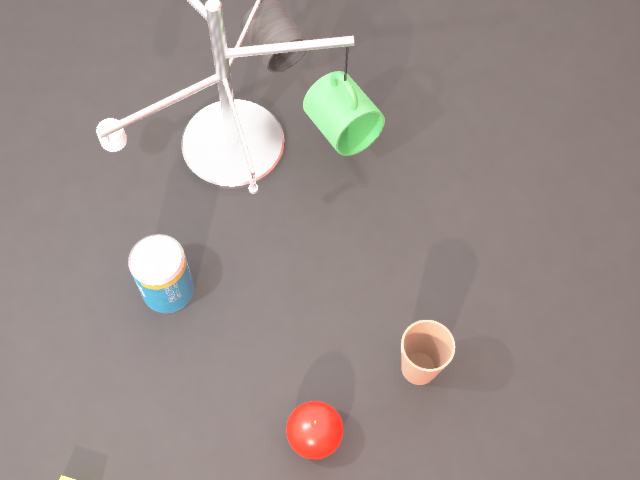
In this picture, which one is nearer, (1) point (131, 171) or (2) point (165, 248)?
(2) point (165, 248)

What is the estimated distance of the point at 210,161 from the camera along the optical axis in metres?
1.272

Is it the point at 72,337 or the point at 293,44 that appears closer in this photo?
the point at 293,44

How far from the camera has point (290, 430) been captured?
1058mm

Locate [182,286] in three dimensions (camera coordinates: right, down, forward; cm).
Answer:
(-18.6, 6.3, 112.6)

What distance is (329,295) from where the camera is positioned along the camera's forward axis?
119.5cm

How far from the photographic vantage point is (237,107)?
4.317 feet

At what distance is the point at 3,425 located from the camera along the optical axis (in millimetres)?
1106

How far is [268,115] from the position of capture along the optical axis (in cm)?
131.0

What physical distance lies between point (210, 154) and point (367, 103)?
26.4 centimetres

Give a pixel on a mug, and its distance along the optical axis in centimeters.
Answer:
(273, 31), 117.8 centimeters

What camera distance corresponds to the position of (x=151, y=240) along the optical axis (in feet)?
3.629

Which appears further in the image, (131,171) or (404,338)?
(131,171)

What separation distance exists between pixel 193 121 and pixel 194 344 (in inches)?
14.20

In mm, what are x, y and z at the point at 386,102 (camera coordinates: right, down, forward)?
(107, -221, 1342)

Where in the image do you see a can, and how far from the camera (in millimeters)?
(161, 273), 1086 millimeters

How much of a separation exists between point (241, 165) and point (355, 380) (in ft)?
1.219

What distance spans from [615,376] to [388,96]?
55.0 centimetres

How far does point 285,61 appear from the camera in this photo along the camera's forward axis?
1238 millimetres
